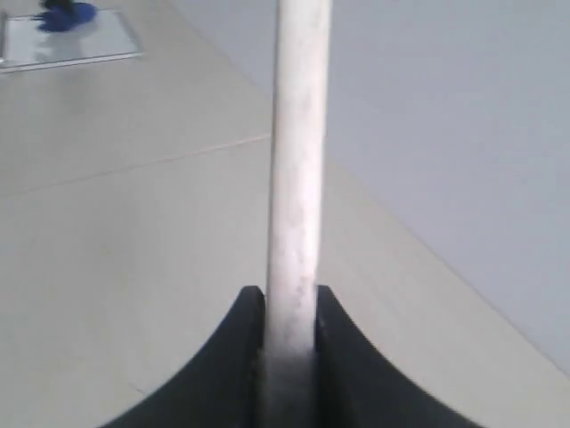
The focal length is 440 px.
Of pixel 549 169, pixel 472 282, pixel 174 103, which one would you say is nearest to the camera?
pixel 549 169

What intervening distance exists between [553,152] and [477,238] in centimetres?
13.2

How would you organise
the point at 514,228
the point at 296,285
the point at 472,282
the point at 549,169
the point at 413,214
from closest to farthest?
the point at 296,285, the point at 549,169, the point at 514,228, the point at 472,282, the point at 413,214

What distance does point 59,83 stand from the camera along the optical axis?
89.9 centimetres

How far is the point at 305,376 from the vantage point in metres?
0.09

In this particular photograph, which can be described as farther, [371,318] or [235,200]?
[235,200]

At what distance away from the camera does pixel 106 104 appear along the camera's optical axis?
0.83 m

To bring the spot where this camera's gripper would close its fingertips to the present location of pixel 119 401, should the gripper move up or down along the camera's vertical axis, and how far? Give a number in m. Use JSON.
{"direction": "down", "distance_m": 0.147}

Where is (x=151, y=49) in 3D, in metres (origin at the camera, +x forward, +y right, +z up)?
(1.056, -0.316, 0.354)

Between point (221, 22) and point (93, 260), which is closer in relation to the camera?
point (93, 260)

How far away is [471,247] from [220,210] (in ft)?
1.03

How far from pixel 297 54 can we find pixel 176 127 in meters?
0.71

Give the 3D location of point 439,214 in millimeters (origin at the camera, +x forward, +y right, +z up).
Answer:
(516, 182, -20)

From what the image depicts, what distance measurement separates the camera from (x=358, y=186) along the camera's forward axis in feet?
2.11

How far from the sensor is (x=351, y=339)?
8.9cm

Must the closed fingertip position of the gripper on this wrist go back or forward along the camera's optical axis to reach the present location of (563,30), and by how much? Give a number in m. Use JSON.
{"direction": "forward", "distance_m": 0.216}

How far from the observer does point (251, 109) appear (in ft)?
2.72

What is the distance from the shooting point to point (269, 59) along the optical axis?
32.35 inches

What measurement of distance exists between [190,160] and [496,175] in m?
0.44

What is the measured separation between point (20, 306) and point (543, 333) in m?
0.53

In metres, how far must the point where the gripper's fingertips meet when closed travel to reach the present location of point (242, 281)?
0.39

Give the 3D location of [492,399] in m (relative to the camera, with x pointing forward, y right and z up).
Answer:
(0.398, 0.188, -0.181)

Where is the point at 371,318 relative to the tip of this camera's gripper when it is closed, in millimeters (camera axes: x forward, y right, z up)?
(342, 93, -95)

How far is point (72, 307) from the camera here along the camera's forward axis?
1.527 feet

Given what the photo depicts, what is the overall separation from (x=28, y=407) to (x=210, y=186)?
34.2 centimetres

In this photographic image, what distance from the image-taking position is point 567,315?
40.3 cm

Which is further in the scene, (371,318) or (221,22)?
(221,22)
